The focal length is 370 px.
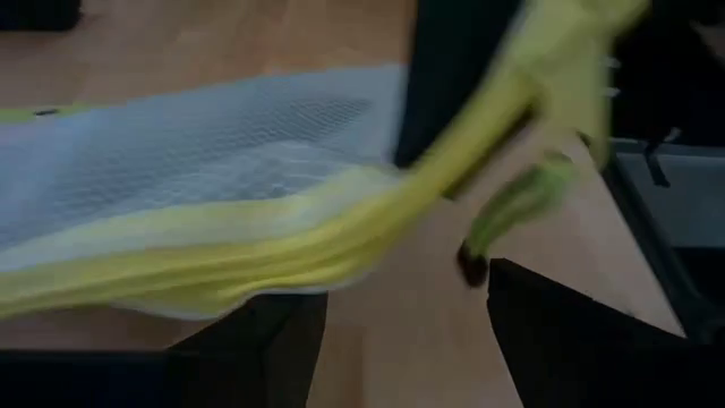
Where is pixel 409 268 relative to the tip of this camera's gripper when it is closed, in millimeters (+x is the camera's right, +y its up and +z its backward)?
(15, -15, -98)

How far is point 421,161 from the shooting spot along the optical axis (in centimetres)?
8.0

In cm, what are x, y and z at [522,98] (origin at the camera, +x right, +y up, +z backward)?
(3.3, 2.3, -7.6)

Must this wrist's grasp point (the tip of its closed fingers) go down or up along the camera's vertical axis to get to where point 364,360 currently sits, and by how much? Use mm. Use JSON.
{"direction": "down", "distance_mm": 55}

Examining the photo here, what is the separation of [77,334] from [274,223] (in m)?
0.153

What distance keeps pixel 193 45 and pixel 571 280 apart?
34.7 centimetres

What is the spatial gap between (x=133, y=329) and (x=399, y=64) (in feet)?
0.908

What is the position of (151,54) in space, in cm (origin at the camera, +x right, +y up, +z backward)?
(-18.4, 13.1, -31.2)

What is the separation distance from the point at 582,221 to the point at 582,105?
0.173 metres

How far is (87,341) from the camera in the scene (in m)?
0.170

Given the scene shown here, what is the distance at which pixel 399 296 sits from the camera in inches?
7.78

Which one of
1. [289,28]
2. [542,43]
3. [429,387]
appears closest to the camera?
[542,43]

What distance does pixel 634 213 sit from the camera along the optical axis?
23.1 cm

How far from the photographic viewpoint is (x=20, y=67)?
291mm

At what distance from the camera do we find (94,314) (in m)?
0.179

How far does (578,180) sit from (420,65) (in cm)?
21.4

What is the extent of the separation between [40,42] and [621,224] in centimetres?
47.4

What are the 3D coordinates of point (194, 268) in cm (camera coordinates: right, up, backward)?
(-4.0, -1.4, -8.5)

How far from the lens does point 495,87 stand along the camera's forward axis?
0.245 feet

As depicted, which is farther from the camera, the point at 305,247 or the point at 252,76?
the point at 252,76

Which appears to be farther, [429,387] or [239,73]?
[239,73]

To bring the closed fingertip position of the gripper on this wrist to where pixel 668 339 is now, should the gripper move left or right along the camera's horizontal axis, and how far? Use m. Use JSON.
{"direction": "right", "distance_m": 0.039}

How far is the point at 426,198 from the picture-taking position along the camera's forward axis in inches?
3.12

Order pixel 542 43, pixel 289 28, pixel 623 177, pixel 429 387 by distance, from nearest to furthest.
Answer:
pixel 542 43 → pixel 429 387 → pixel 623 177 → pixel 289 28

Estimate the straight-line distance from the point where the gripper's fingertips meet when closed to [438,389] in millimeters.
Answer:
93

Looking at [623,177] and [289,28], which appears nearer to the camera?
[623,177]

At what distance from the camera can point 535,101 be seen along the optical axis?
0.253 ft
